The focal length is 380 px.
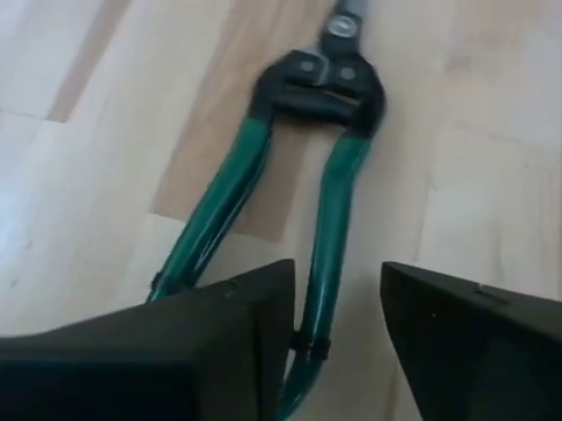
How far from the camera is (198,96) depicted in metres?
0.146

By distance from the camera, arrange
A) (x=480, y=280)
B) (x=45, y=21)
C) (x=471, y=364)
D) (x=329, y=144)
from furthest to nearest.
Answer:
(x=45, y=21), (x=329, y=144), (x=480, y=280), (x=471, y=364)

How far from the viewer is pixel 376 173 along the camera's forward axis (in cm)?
12.8

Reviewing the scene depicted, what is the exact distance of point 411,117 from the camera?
0.442 feet

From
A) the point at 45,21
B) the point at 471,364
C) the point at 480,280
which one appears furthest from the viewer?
the point at 45,21

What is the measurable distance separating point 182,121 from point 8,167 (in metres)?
0.064

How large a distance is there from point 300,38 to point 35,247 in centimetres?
12.2

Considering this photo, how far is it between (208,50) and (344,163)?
0.076 m

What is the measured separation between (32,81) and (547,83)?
0.649ft

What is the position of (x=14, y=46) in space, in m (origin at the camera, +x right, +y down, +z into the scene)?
(-0.109, -0.067, 0.161)

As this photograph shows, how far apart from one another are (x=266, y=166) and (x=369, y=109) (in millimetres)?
41

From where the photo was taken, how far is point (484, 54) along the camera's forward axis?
0.464 feet

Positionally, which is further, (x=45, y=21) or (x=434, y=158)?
(x=45, y=21)

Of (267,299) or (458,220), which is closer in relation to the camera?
(267,299)

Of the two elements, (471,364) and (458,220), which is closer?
(471,364)

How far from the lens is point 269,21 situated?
15.5cm

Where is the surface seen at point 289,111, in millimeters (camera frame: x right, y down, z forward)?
(3, -35, 134)

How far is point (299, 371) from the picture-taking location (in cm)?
10.1

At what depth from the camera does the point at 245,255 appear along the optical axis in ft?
0.402

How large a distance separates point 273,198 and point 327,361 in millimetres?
54

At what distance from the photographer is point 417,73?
14.1 cm

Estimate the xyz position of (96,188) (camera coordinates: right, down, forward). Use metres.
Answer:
(-0.064, -0.008, 0.136)

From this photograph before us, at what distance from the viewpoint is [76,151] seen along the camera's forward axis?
0.141 m
